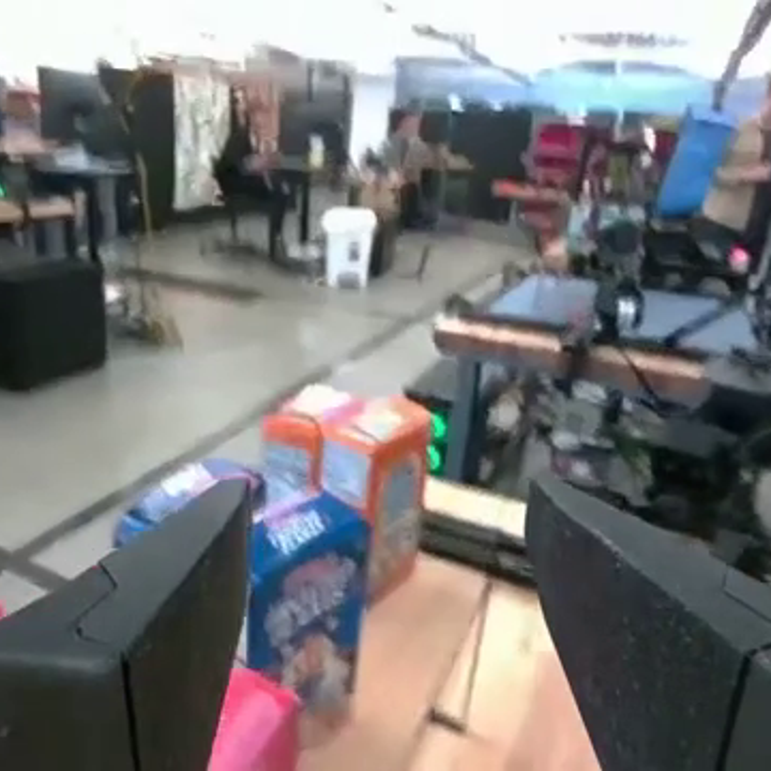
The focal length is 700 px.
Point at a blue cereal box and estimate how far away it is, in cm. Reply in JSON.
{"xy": [311, 536], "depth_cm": 31.4}
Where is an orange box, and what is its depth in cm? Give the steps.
Location: (296, 427)
Opposite edges: (263, 424), (323, 454)
Span in the image = √((323 − 263)² + (454 − 424)²) = 67 px
Physical span ≈ 4.4 cm
Depth = focal length × physical span / span in the image = 700 × 4.4 / 67 = 46.0 cm
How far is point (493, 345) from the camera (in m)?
1.786
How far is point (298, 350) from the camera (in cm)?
436.8
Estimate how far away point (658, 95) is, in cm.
518.3
